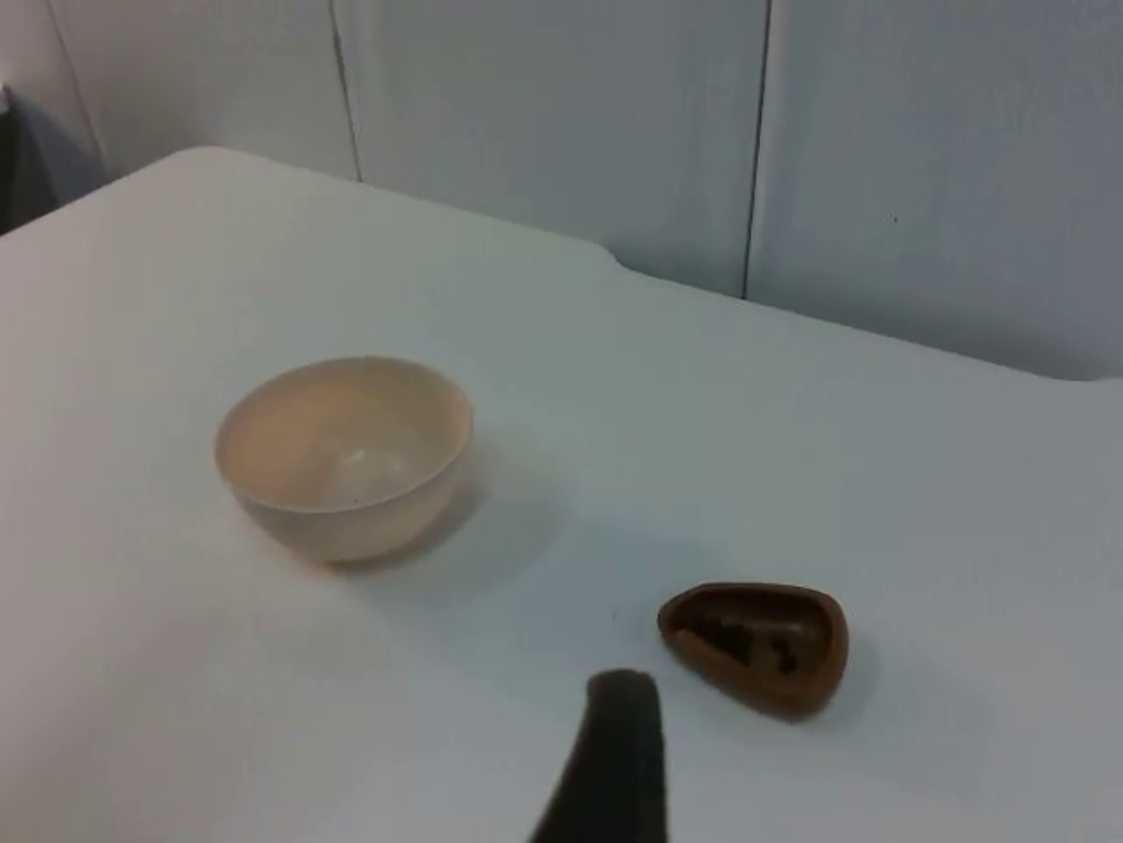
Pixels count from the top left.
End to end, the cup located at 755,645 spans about 9.4 centimeters.
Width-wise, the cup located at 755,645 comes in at 6.3 centimeters.
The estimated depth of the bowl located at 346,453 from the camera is 66.9 centimeters.
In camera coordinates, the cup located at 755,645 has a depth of 54.2 centimeters.
